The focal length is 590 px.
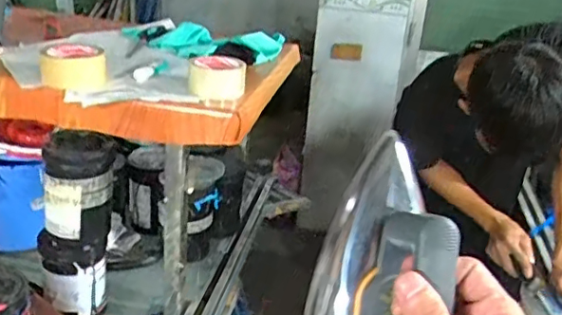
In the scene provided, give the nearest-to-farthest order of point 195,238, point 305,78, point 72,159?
point 72,159 < point 195,238 < point 305,78

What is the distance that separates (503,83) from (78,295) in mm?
778

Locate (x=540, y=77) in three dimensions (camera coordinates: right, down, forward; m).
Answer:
(0.398, -0.123, 0.886)

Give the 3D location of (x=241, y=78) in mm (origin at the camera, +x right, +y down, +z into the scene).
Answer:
(-62, -125, 927)

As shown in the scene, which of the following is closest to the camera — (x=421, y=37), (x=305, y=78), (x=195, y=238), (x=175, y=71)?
(x=175, y=71)

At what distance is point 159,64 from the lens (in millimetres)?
1020

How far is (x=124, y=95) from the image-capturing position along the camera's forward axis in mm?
878

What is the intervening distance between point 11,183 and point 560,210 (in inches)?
45.89

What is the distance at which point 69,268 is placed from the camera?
963 millimetres

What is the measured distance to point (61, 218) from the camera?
0.94 metres

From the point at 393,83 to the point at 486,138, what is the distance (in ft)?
4.08

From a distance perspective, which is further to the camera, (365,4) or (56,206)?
(365,4)

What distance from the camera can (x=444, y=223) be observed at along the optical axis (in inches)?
14.35

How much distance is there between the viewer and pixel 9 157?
41.21 inches

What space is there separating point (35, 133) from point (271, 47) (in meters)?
0.47

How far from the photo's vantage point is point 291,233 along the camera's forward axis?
2787mm

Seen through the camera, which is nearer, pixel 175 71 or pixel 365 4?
pixel 175 71

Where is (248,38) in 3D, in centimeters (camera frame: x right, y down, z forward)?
(-6.3, -22.9, 112.8)

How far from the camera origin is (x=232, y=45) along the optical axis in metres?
1.17

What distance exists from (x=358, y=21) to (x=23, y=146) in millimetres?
1434

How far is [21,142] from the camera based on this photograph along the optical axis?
42.89 inches

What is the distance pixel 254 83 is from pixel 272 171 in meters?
1.67

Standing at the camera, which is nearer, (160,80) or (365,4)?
(160,80)
